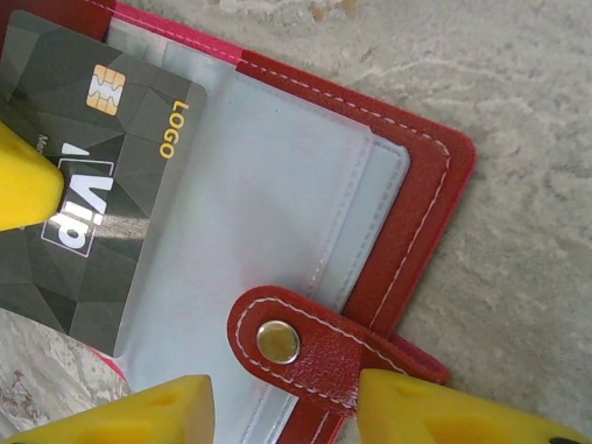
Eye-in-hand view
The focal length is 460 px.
[request] How far does the spot at <184, 380> lie from the point of view of this shot? Reply in plain English.
[reply] Around 3.4in.
[request] In terms of depth, which comes first from the camera: the spot at <39, 424> or the spot at <30, 9>? Reply in plain English.
[reply] Closer: the spot at <30, 9>
[request] Where along the depth axis is the spot at <573, 96>, counting from the camera? Reply in plain English.
[reply] I'd say 3.0in.
